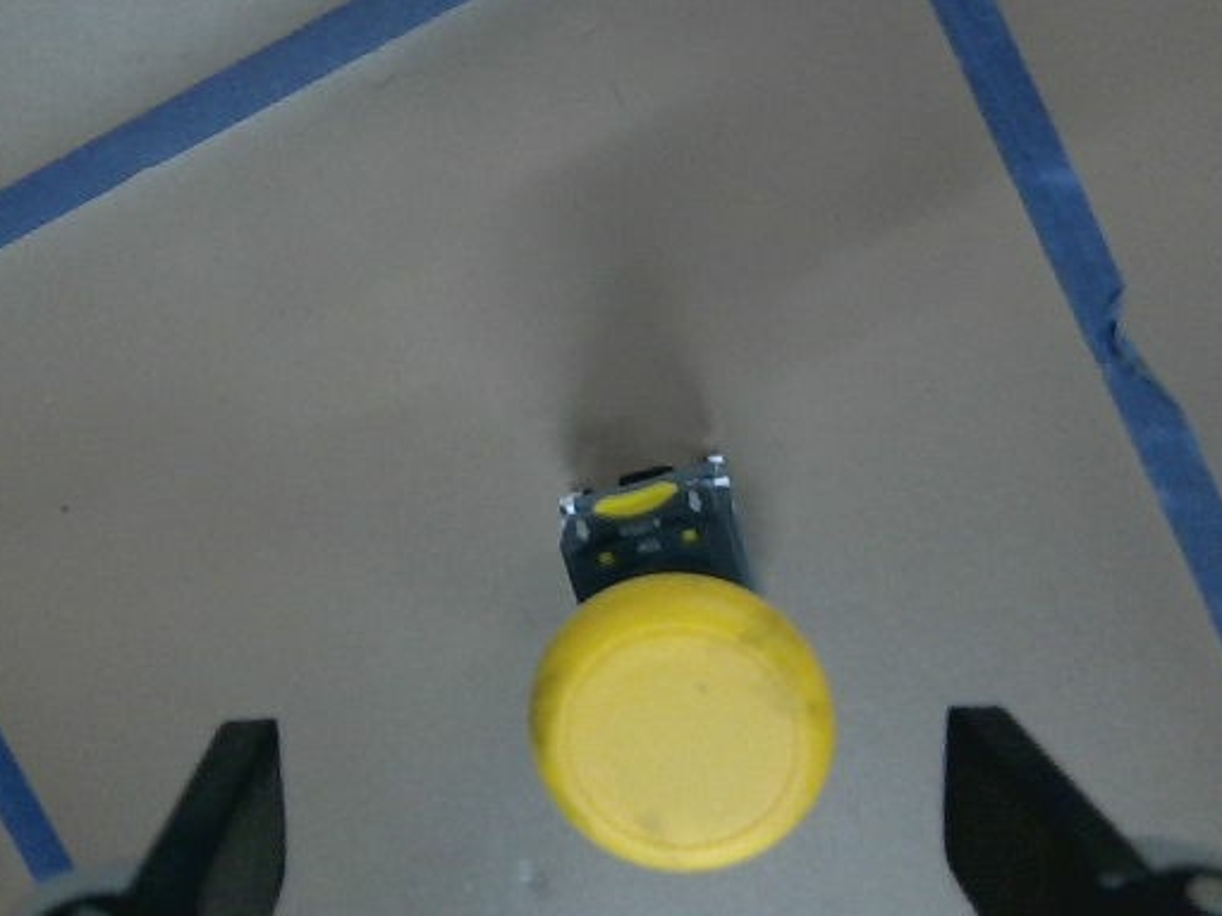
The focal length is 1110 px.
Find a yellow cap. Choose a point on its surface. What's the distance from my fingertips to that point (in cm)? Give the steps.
Where the fingertips would meet: pixel (606, 745), depth ~ 16.0 cm
Yellow cap: pixel (680, 701), depth ~ 15.5 cm
Ahead = object depth - fingertip depth = 15.5 - 16.0 = -0.5 cm
Right of the fingertips ~ 1.0 cm
Down from the fingertips ~ -0.8 cm
Straight-line distance = sqrt(ahead**2 + right**2 + down**2) = sqrt((-0.5)**2 + 1.0**2 + (-0.8)**2) = 1.4 cm
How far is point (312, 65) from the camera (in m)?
0.214
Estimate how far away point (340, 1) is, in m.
0.212
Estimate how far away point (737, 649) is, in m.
0.153
